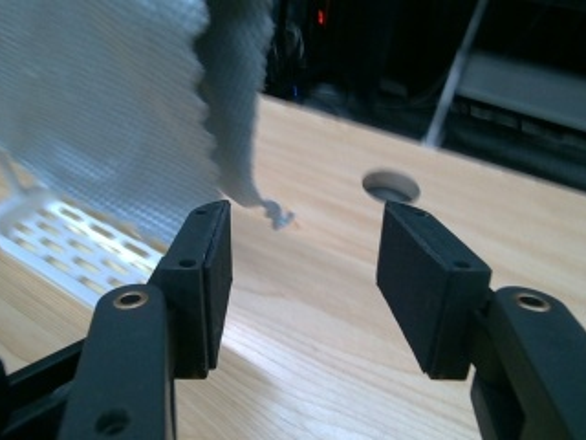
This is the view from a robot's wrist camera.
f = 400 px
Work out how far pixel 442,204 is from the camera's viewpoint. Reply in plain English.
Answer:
Its depth is about 0.332 metres.
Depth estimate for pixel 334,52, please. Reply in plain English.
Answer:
About 1.890 metres from the camera.
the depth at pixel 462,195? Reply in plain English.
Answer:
Roughly 0.344 metres from the viewpoint.
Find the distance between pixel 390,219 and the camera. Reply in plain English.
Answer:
The camera is 0.099 metres from pixel 390,219.
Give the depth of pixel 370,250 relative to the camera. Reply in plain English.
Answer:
Pixel 370,250 sits about 0.288 metres away.
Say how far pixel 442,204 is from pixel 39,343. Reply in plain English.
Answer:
~0.300 metres
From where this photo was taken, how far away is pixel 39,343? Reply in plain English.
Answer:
Approximately 0.214 metres.
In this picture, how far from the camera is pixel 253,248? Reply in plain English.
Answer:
Roughly 0.281 metres from the viewpoint.
